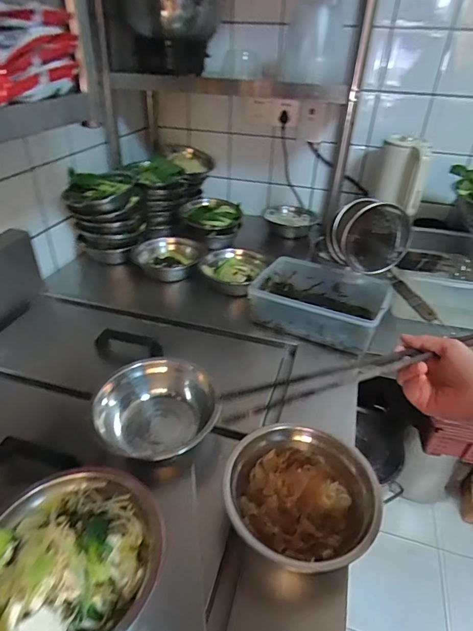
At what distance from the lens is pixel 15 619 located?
1.217ft

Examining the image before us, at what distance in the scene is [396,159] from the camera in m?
1.127

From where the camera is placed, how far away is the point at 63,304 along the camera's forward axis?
3.008 ft

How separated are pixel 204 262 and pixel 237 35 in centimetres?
61.5

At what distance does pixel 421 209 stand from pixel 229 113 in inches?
26.37

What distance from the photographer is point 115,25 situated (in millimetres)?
1058

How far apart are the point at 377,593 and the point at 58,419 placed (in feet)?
3.596

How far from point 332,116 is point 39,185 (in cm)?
72.8

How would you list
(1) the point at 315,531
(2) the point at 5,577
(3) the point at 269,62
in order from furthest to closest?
(3) the point at 269,62 > (1) the point at 315,531 > (2) the point at 5,577

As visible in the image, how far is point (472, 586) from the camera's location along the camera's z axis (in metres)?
1.173

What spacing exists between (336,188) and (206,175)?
0.437m

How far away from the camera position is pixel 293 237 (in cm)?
125.5

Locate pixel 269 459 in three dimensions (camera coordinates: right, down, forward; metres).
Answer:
(0.047, 0.203, 0.555)

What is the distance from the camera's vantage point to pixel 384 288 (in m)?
0.889

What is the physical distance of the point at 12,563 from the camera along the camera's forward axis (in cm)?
40.4

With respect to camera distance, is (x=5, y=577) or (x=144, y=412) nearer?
(x=5, y=577)

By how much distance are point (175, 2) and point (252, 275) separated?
2.106 ft

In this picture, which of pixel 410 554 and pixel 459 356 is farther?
pixel 410 554

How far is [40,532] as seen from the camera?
0.429m

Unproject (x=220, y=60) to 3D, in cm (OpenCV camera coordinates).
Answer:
(-4.1, -67.1, 103.8)

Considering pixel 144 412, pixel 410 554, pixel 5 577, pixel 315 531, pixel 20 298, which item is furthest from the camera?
pixel 410 554

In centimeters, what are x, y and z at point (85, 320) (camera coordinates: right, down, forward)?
(-33.5, 1.2, 87.6)
